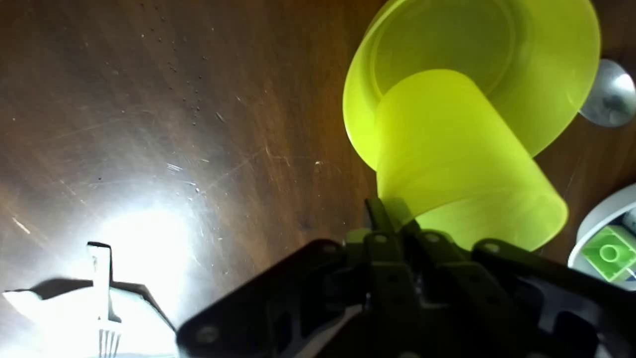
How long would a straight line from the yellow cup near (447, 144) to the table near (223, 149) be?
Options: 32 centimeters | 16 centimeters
16 centimeters
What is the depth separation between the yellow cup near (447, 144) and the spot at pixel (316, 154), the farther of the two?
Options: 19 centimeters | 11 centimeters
11 centimeters
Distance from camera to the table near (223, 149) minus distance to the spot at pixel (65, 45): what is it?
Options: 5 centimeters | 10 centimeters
5 centimeters
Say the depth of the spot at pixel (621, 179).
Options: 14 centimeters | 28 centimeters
28 centimeters
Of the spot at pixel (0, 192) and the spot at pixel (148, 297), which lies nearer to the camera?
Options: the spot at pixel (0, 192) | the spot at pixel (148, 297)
the spot at pixel (0, 192)
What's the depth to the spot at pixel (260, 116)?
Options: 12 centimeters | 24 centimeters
24 centimeters
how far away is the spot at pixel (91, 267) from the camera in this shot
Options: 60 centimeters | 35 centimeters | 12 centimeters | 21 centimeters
35 centimeters
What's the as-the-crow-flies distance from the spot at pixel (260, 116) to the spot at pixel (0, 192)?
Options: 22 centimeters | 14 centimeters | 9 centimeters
22 centimeters
